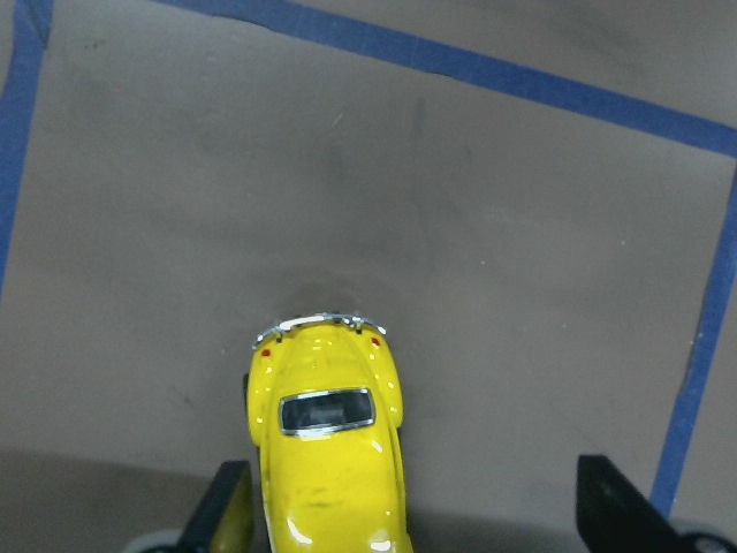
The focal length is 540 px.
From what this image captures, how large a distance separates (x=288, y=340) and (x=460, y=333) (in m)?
0.06

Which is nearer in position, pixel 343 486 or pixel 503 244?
pixel 343 486

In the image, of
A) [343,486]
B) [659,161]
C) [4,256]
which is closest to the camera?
[343,486]

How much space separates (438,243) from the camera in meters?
0.18

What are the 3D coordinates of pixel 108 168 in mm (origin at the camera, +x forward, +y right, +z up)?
(165, -81, 33)

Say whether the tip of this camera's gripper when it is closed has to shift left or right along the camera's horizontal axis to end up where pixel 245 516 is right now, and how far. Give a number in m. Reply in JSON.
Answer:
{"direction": "left", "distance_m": 0.044}

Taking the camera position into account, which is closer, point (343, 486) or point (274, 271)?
point (343, 486)

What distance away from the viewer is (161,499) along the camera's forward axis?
176mm

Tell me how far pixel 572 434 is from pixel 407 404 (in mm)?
61

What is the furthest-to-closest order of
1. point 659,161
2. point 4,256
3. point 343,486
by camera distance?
point 659,161
point 4,256
point 343,486

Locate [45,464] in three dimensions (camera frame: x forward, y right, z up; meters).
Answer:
(0.171, -0.105, -0.060)

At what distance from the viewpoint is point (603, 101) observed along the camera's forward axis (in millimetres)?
180

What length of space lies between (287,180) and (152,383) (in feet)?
0.26

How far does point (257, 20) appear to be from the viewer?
166mm

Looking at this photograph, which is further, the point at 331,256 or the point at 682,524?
the point at 682,524

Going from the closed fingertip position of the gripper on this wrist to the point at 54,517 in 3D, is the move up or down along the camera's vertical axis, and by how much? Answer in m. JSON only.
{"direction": "down", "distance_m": 0.021}

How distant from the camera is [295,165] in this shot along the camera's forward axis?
0.561ft

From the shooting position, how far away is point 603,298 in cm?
18.7

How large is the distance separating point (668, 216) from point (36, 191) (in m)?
0.21

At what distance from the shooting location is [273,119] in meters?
0.17

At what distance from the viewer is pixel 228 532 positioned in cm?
12.3

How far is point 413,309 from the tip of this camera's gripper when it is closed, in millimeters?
51

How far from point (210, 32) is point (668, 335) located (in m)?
0.18

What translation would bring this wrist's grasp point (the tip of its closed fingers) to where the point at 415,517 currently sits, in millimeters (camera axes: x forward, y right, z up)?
(27, 4, -27)

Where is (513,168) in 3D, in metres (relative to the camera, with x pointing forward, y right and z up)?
(0.179, 0.047, 0.036)

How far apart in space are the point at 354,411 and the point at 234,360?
50 millimetres

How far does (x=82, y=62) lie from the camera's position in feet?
0.53
